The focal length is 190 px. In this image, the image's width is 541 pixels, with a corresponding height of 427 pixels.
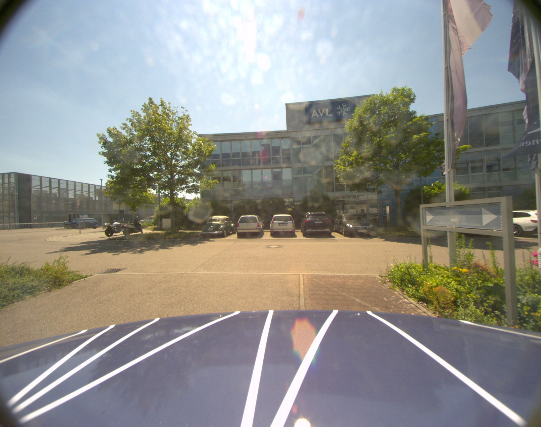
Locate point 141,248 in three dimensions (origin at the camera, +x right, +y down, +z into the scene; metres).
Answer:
(-6.79, 1.71, 9.91)

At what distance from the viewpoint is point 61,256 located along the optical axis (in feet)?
26.7

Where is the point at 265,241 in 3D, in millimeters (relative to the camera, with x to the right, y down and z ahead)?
(-358, 1566, 11561)

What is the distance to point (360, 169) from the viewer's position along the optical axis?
46.3 ft

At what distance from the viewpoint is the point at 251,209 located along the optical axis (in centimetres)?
1914

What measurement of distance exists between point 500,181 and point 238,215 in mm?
26040

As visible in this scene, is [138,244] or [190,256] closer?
[190,256]

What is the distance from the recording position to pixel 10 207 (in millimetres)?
30198

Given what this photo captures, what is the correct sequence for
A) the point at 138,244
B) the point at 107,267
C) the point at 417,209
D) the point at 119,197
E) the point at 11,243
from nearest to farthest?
the point at 107,267 → the point at 138,244 → the point at 11,243 → the point at 417,209 → the point at 119,197

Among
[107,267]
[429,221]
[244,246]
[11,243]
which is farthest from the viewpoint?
[11,243]

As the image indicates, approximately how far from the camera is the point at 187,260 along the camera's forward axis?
726cm

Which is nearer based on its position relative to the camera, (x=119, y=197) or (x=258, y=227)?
(x=258, y=227)

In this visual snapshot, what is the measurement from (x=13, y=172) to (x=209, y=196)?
114ft

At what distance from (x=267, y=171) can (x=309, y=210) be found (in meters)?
7.70

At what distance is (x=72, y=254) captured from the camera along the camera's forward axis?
8.51m

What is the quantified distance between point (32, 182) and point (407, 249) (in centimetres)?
5224

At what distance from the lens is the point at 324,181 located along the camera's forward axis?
2203 centimetres

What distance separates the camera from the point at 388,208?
17881mm

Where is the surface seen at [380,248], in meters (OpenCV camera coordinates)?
(5.12, 1.55, 8.95)

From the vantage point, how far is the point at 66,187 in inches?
1429

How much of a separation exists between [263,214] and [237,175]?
321 inches

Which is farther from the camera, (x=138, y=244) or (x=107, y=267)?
(x=138, y=244)

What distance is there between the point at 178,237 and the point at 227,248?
5025 mm
